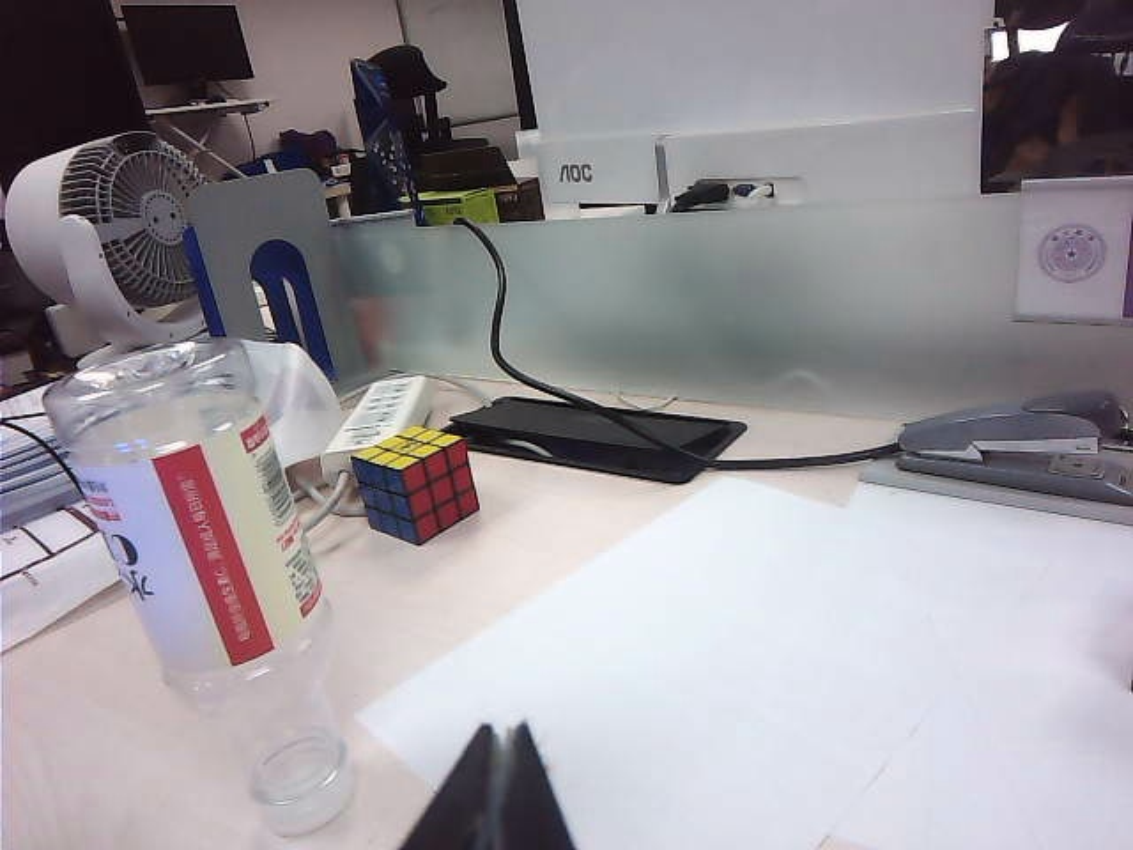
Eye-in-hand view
Input: Which one is closer to the lens, the white power strip or the colour cube, in this image?
Output: The colour cube
Input: Which one is closer to the lens, the stapler at column 1052, row 443 or the bottle, in this image?
Output: The bottle
Input: The colour cube — how wide is it in reality? Report lengths in centimetres.
Output: Approximately 8 centimetres
